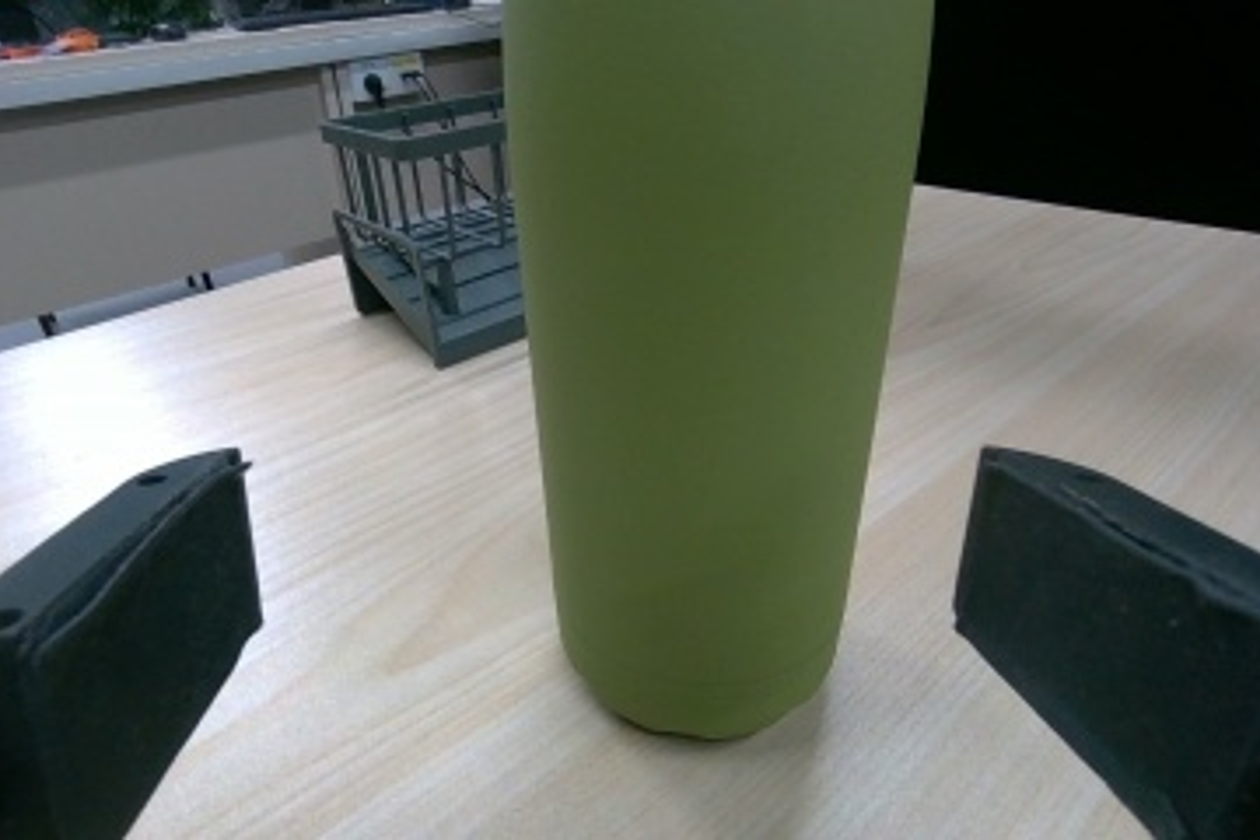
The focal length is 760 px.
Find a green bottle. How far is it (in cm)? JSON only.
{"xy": [719, 117], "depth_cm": 10.5}
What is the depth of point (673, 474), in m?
0.14
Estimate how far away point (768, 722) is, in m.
0.17
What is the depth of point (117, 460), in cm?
30.9
